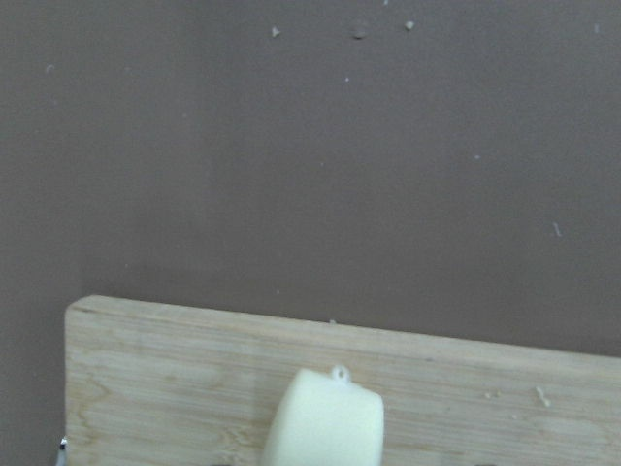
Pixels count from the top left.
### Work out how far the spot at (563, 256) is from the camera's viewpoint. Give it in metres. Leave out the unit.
0.172

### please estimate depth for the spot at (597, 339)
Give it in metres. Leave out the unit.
0.174

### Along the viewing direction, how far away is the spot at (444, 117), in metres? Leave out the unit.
0.171

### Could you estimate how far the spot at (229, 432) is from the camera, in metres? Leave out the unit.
0.176

